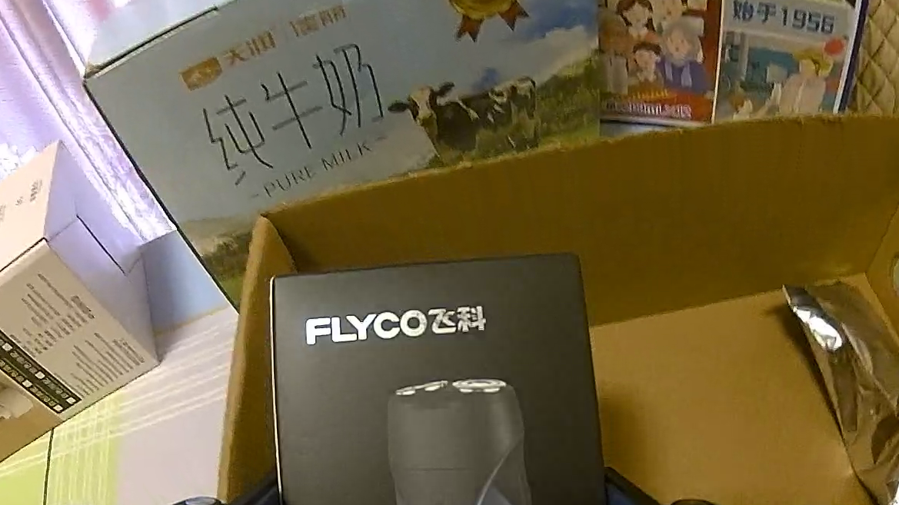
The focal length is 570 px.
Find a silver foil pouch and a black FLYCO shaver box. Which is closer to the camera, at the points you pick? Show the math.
Silver foil pouch: at (877, 397), depth ≈ 20.8 cm
Black FLYCO shaver box: at (437, 407), depth ≈ 12.6 cm
Compare the depths: 12.6 < 20.8
Answer: black FLYCO shaver box
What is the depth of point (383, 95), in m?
0.284
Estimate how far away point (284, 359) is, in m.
0.132
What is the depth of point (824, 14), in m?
0.277
